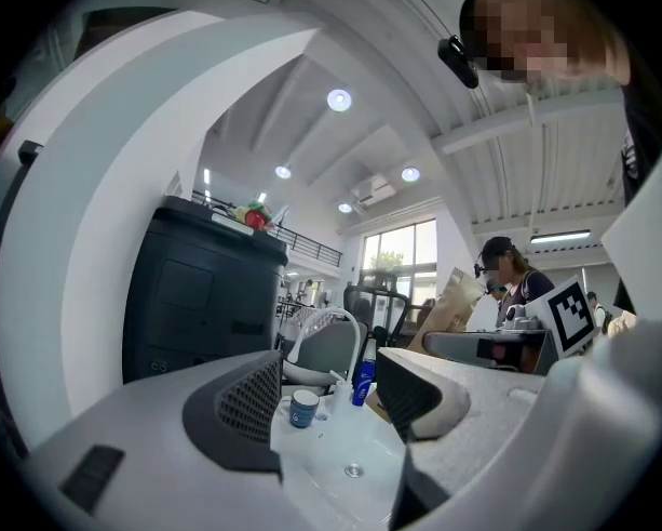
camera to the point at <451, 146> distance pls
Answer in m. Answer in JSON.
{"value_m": 1.143}
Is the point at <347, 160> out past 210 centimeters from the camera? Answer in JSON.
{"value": true}
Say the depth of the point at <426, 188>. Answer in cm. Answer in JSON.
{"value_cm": 457.0}
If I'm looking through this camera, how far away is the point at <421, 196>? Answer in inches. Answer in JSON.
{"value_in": 183.4}
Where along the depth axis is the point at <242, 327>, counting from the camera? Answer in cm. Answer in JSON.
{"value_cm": 48.0}
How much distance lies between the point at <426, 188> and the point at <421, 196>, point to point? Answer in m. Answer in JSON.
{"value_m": 0.299}
